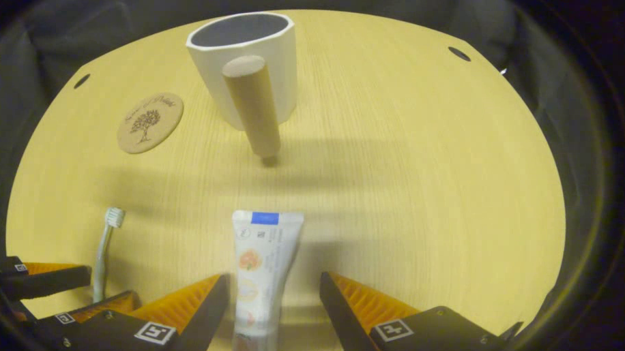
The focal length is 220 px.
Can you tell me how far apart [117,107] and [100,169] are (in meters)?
0.10

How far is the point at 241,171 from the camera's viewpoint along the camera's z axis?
0.15 meters

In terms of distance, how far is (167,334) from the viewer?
0.155ft

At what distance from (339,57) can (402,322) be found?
0.27 m

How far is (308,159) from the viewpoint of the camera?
15.7cm

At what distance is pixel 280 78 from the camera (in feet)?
0.42

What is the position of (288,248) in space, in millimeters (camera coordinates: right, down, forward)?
(-13, 50, 123)

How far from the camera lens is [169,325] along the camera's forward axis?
0.189 feet

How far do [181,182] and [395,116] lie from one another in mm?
189

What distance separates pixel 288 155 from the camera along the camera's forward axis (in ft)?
0.51

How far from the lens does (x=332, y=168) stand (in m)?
0.15

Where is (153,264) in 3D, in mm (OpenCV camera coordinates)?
(-110, 72, 113)

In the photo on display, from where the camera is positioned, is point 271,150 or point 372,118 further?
point 372,118

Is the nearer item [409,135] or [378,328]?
[378,328]

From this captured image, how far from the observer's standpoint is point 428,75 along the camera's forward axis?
0.22 metres

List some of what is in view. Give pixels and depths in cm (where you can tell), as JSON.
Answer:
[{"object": "toothbrush", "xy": [102, 264], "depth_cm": 10.0}, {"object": "white cup", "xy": [247, 67]}, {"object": "round cork coaster", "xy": [149, 122], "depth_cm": 15.6}, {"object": "white toothpaste tube", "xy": [260, 290], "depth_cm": 10.8}, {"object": "round wooden handle", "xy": [254, 105]}]

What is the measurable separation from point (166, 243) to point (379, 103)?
22.1 cm

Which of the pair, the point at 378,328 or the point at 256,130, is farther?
the point at 256,130
